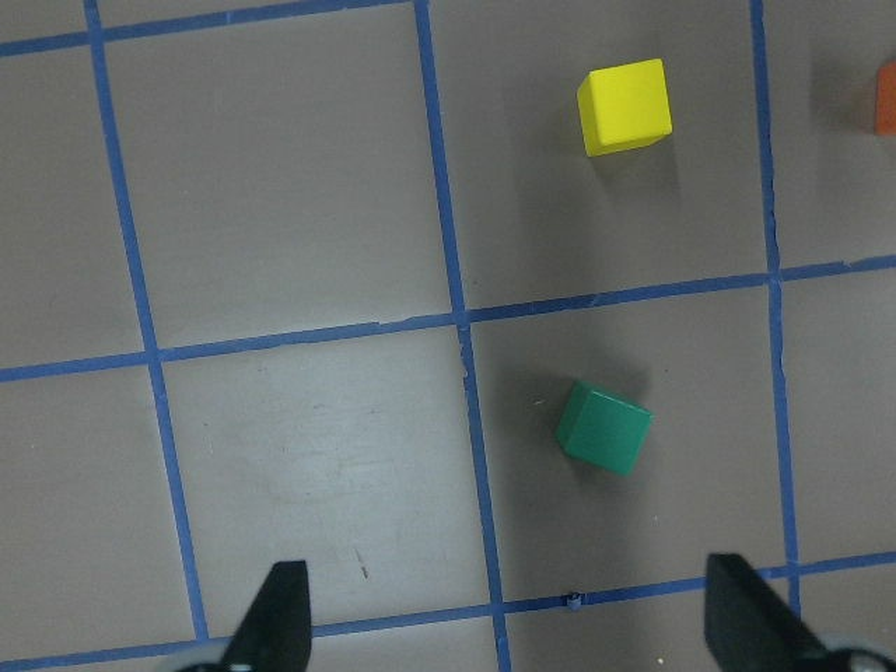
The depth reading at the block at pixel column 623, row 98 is 17.0 inches.
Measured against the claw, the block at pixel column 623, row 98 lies right.
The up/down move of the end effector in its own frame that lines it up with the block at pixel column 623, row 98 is 7.3 inches up.
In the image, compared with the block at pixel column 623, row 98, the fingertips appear lower.
